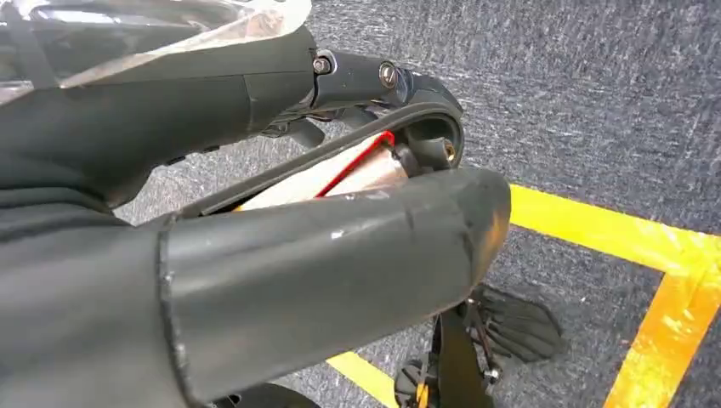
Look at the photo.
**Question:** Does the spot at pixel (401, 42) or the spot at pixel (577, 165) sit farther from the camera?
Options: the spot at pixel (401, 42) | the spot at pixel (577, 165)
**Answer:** the spot at pixel (401, 42)

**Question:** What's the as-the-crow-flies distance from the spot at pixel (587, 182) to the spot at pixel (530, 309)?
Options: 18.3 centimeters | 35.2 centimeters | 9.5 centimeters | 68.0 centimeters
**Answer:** 18.3 centimeters

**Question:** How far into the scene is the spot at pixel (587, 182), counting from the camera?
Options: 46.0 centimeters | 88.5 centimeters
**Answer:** 46.0 centimeters

